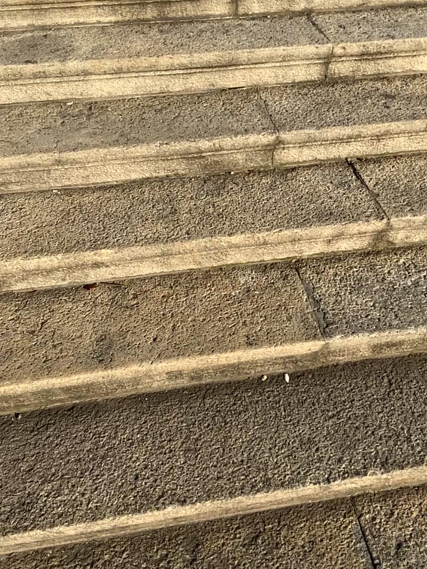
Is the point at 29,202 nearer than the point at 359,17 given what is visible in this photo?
Yes

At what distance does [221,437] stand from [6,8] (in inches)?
65.1

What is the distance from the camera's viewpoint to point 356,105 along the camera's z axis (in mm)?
1980

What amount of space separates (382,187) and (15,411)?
121 cm

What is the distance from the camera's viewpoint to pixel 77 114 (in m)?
1.96

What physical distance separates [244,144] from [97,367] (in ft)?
2.64

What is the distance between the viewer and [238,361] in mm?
1570

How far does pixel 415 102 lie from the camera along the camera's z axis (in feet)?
6.55

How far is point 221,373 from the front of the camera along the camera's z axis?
1.60 m

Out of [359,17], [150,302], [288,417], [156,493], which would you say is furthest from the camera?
[359,17]

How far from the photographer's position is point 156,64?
2.01 metres

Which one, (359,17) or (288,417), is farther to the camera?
(359,17)

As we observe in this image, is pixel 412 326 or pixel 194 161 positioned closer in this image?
pixel 412 326

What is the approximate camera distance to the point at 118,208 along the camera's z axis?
1807 mm

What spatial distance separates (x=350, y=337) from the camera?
62.6 inches

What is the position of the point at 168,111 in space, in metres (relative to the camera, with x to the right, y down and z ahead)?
(-0.14, -0.55, 1.97)

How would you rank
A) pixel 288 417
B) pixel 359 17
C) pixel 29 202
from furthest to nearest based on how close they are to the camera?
pixel 359 17, pixel 29 202, pixel 288 417

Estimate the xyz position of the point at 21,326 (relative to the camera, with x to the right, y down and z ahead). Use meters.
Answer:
(-0.50, 0.11, 1.64)

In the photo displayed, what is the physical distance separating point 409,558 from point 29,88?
66.1 inches

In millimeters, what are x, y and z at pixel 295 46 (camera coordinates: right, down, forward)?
(271, -792, 2045)

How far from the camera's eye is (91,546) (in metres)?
1.46

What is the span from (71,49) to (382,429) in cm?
152

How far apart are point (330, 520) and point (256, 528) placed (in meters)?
0.18
